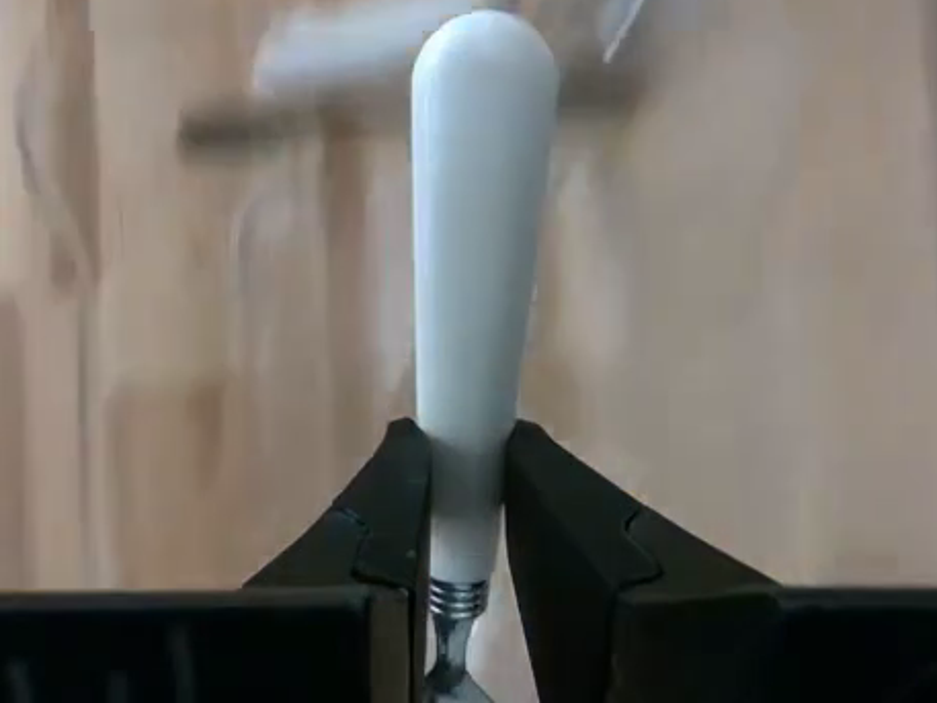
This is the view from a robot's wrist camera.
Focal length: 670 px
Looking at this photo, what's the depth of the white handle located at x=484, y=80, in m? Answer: Somewhere near 0.075m.
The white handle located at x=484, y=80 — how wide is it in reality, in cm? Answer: I'd put it at 1.5cm.
